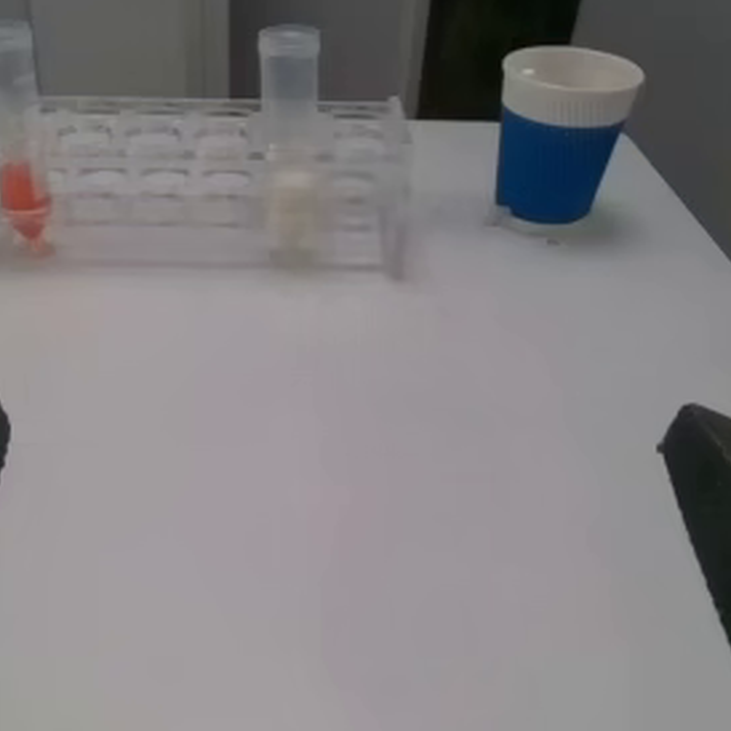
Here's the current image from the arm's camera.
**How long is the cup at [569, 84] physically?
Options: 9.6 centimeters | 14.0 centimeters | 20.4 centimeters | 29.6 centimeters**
9.6 centimeters

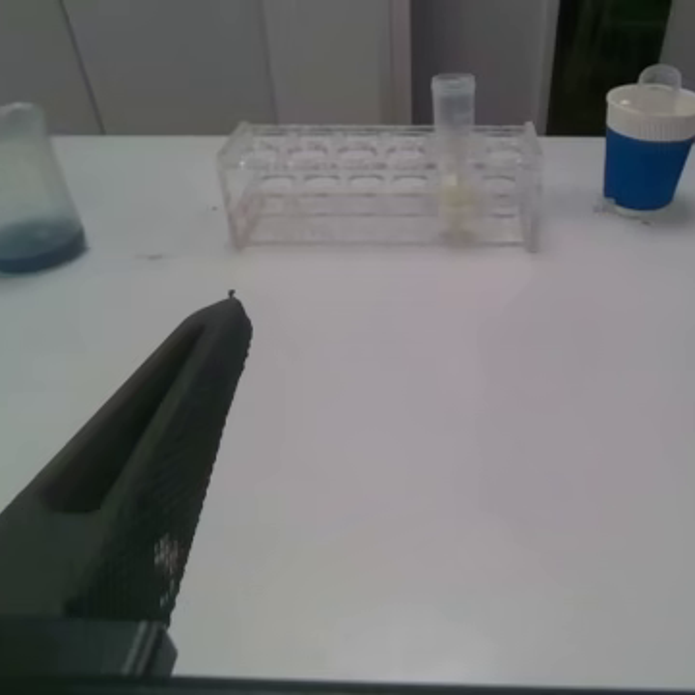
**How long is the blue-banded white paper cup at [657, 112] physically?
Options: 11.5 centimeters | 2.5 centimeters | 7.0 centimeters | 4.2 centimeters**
11.5 centimeters

